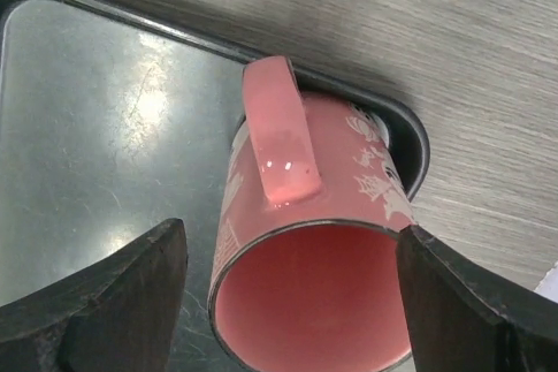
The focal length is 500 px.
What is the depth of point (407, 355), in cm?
19.9
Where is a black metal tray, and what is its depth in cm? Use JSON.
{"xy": [91, 95], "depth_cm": 26.1}
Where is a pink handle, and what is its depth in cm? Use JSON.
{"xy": [270, 92], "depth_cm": 16.3}
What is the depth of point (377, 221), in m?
0.17
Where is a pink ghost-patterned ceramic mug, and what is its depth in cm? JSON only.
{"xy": [304, 300], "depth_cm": 22.8}
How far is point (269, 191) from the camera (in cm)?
16.7
